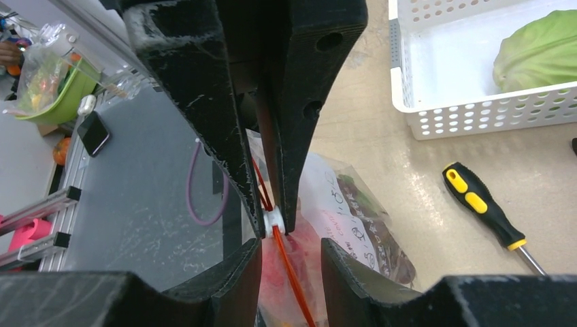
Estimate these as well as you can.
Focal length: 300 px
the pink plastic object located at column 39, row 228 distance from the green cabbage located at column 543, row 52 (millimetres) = 946
